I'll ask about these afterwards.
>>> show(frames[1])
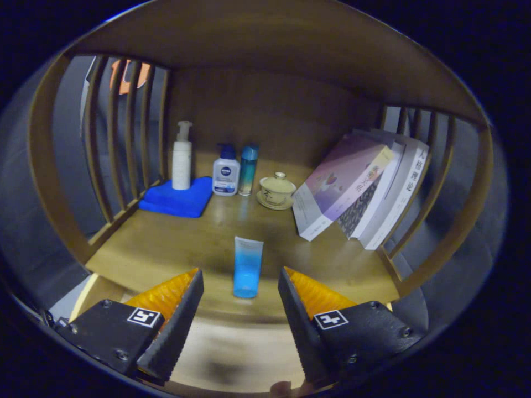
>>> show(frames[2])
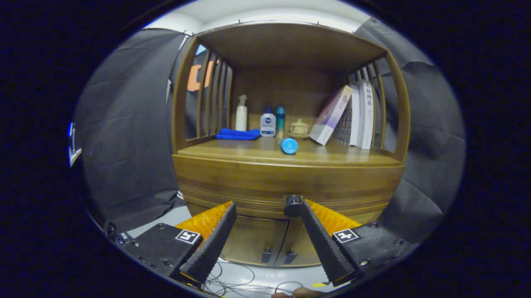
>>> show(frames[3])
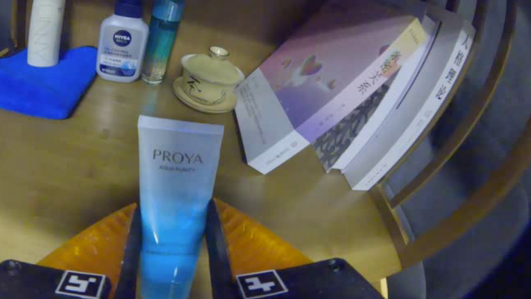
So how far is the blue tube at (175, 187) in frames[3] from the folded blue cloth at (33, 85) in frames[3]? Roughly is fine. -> about 21cm
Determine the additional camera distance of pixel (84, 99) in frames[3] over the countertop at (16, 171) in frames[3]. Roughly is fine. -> about 10cm
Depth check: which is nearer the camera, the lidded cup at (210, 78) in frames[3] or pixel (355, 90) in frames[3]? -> pixel (355, 90) in frames[3]
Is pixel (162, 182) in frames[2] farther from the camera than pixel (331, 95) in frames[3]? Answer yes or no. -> yes
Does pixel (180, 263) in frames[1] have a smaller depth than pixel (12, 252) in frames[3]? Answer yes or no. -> no
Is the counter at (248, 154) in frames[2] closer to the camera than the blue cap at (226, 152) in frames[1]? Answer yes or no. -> yes
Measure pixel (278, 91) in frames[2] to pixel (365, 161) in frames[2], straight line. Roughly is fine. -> about 45cm
